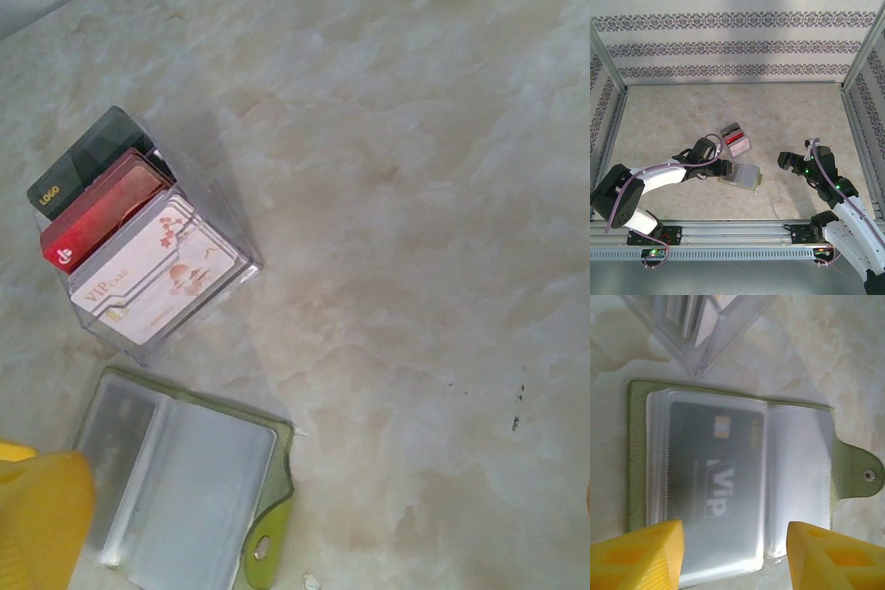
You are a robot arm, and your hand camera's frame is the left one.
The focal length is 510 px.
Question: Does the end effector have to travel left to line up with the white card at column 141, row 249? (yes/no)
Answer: yes

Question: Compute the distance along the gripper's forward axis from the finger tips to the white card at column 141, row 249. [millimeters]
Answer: 206

